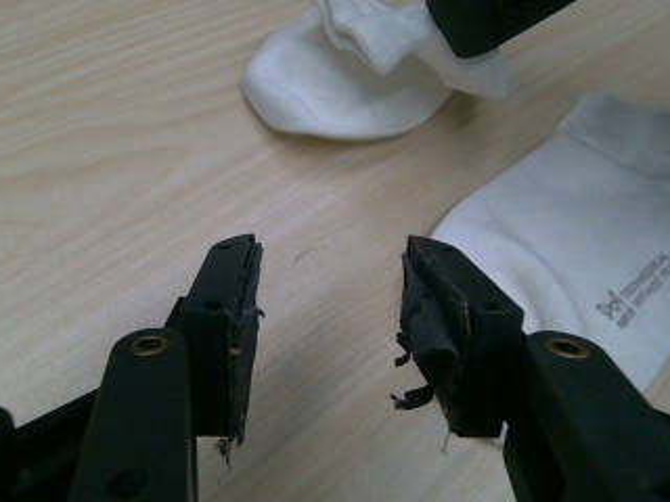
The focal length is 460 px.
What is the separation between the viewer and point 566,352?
73mm

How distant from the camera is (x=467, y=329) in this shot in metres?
0.076

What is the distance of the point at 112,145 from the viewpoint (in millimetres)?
155

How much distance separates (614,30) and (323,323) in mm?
264

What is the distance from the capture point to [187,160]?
6.27 inches

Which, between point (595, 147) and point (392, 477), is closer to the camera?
point (392, 477)

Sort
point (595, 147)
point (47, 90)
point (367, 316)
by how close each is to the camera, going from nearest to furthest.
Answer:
point (367, 316), point (47, 90), point (595, 147)

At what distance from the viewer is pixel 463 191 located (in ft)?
0.593

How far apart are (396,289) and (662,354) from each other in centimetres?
9.0

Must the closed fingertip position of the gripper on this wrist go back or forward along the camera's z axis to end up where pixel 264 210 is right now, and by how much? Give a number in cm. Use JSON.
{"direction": "forward", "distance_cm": 4.1}

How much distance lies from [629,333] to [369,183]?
0.100 m

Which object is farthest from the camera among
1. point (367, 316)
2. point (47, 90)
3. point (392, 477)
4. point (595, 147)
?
point (595, 147)

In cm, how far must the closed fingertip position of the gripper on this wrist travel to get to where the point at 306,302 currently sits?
2.8

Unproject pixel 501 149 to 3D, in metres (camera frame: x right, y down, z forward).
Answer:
(0.070, -0.043, 0.198)

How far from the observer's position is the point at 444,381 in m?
0.081

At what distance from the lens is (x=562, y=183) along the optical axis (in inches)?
7.61

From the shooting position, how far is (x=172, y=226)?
143 mm

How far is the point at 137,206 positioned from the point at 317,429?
9.0 cm

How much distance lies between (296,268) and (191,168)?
0.054 metres

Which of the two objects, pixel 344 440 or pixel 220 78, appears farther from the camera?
pixel 220 78

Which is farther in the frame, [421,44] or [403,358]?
[421,44]

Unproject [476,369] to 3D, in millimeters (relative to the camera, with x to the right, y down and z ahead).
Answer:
(23, 19, 76)

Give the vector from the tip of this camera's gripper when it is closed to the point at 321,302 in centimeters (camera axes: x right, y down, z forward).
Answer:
(-0.3, 0.8, 2.7)

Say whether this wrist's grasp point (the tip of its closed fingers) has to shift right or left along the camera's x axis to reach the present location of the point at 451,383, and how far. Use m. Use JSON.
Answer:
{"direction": "right", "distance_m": 0.021}

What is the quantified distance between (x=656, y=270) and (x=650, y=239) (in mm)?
15

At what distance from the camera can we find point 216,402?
0.074 meters

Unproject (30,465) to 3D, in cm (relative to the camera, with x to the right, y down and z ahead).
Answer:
(-4.2, 2.9, 5.8)
